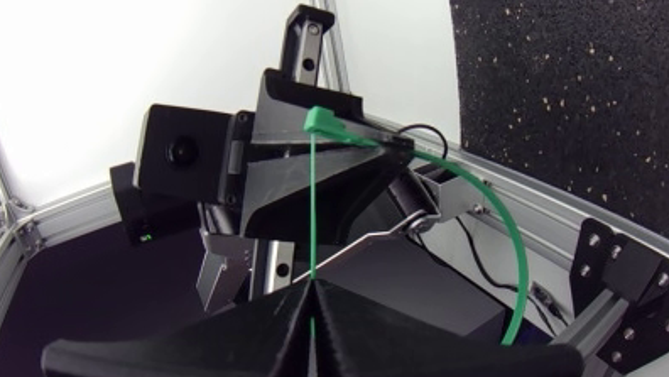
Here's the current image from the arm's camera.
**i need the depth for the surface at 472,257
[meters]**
0.601

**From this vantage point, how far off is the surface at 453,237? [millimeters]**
633

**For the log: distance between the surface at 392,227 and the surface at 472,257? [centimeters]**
22.5

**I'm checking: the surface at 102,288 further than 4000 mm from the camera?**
nope

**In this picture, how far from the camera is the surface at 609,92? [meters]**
0.288

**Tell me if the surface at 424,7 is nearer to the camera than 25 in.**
yep

